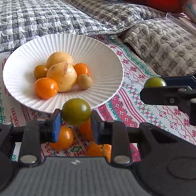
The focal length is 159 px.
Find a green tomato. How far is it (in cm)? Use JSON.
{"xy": [76, 111], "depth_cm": 14.0}
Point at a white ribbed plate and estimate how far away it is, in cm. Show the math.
Position in the image: (20, 67)
Opposite edges: (2, 78), (122, 66)
Size in the image = √((122 − 2)² + (78 − 66)²) = 121 px
Real size ≈ 20.9 cm
Distance = focal length × real size ÷ size in the image = 159 × 20.9 ÷ 121 = 27.5 cm
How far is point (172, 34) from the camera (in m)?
0.351
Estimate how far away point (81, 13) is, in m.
0.449
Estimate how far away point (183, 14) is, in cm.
46.9
